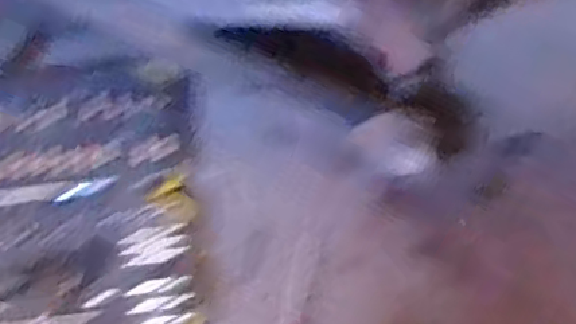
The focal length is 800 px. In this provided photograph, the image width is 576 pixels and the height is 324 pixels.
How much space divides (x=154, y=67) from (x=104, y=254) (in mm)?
208

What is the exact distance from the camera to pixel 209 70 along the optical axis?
2.809 ft

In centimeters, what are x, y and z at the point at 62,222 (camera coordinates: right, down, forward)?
(-23.9, 6.4, 84.2)

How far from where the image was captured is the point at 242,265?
2.727ft

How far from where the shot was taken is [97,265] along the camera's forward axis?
2.703 feet

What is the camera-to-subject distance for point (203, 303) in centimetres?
81.9

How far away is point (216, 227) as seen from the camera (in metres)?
0.841

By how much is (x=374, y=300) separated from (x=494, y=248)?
144 mm

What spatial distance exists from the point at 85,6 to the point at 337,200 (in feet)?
1.081

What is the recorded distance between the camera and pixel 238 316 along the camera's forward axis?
818 millimetres

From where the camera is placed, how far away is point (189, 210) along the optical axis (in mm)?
845

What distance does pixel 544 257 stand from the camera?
0.849 meters

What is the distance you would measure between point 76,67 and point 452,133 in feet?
1.374

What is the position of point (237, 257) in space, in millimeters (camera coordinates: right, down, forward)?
(-53, 100, 833)

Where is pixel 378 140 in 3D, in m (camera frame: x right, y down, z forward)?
(0.098, -0.023, 0.856)

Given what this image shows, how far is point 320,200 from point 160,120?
0.195 metres

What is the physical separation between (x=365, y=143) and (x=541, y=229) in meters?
0.212

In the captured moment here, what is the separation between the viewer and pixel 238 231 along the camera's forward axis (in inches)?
33.09
